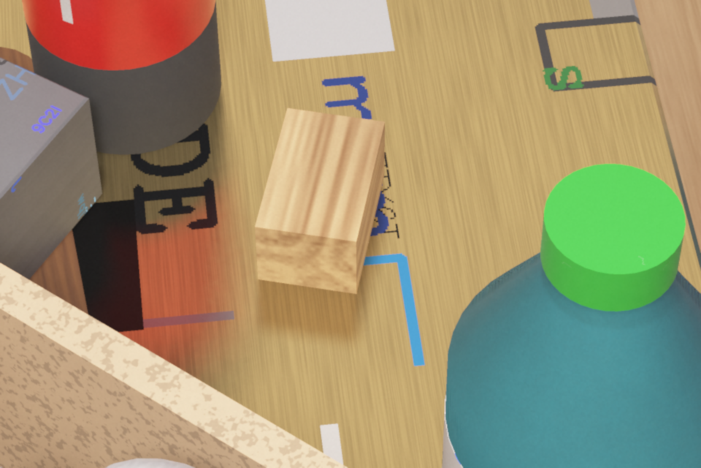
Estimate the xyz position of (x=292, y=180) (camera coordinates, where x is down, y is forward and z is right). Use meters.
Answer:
(-0.016, 0.709, -0.017)

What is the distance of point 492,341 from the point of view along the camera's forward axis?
0.528 m

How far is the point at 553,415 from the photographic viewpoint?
0.517 m

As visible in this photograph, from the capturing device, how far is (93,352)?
0.555m

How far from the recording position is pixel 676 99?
1.851 metres

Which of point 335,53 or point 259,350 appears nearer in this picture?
point 259,350

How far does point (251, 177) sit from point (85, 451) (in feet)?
0.569

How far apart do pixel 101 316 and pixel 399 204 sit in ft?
0.329

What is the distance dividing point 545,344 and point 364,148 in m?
0.213

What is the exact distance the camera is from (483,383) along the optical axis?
0.529m

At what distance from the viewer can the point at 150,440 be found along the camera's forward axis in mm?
562

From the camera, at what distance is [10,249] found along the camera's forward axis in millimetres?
698

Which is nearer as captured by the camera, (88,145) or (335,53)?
(88,145)

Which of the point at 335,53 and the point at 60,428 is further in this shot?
the point at 335,53

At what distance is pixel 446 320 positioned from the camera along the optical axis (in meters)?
0.709

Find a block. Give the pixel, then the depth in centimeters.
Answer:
[320,200], 70.4 centimeters

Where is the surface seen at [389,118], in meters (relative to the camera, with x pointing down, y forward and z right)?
(-0.037, 0.758, 0.013)

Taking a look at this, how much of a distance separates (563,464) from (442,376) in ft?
0.580
